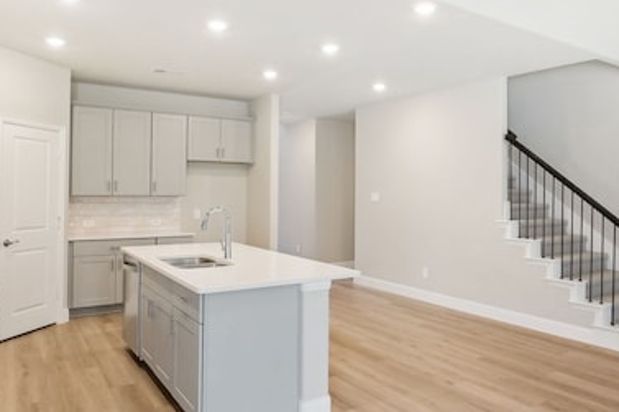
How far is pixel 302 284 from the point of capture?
2964mm

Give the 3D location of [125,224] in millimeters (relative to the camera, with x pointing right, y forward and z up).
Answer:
(-2138, 6109, -202)

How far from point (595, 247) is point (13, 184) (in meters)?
5.81

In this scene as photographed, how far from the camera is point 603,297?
15.3 ft

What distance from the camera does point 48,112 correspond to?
5029 millimetres

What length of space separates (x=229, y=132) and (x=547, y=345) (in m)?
4.36

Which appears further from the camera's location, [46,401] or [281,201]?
[281,201]

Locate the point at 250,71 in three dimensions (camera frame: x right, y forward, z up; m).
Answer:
(-0.59, 5.13, 1.37)

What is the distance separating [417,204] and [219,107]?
9.32 ft

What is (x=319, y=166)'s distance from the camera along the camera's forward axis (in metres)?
8.04

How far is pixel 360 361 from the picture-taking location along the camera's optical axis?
13.2 feet

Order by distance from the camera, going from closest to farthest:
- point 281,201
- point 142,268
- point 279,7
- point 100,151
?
point 279,7, point 142,268, point 100,151, point 281,201

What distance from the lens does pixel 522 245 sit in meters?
4.95

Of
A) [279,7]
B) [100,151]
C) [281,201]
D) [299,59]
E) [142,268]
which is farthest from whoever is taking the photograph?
[281,201]

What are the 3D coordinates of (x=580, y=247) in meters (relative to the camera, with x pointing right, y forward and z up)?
(2.95, 5.31, -0.44)

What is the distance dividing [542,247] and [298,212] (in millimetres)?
4272

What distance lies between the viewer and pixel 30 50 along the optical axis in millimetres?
4594

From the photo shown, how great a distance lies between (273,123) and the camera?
20.7 feet

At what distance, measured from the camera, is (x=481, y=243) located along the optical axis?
17.6ft

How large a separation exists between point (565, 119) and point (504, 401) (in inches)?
140

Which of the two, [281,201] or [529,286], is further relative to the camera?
[281,201]

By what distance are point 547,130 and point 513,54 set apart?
179 centimetres

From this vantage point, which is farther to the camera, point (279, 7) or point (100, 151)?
point (100, 151)
